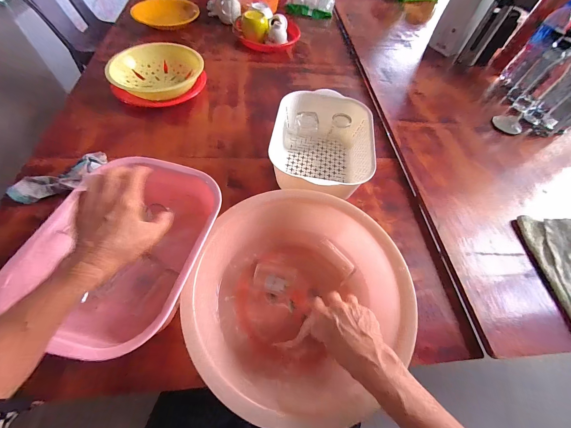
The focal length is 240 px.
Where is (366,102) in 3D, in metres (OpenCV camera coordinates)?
(0.251, -0.347, 0.757)

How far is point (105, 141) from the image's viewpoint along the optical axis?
61.5 cm

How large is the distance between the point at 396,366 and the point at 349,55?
1059 mm

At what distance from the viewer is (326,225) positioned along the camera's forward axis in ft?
1.51

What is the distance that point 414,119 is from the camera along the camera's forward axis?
2.435 feet

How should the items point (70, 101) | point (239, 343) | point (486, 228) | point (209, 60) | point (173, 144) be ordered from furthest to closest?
point (209, 60) > point (70, 101) > point (173, 144) > point (486, 228) > point (239, 343)

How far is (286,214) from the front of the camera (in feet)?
1.49

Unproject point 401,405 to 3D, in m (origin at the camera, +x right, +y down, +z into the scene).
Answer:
(0.114, 0.188, 0.240)

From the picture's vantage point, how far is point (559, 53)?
0.69 m

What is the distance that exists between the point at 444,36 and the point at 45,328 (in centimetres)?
132.0

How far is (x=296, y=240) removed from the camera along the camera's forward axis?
0.47 metres

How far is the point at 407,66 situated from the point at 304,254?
35.90 inches

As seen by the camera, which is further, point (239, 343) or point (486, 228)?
point (486, 228)

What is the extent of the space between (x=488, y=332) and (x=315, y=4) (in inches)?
52.22

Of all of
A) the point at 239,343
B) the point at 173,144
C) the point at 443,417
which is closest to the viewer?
the point at 443,417

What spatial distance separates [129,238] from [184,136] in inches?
17.73

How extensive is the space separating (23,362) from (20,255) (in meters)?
0.20

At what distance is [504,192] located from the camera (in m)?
0.60

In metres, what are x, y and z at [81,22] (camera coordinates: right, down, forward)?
(-1.077, -1.010, 1.286)

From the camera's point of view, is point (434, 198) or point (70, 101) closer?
point (434, 198)

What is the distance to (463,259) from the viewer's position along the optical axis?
493 millimetres

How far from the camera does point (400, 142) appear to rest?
66.7 centimetres

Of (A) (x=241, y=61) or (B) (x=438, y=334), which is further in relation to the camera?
(A) (x=241, y=61)
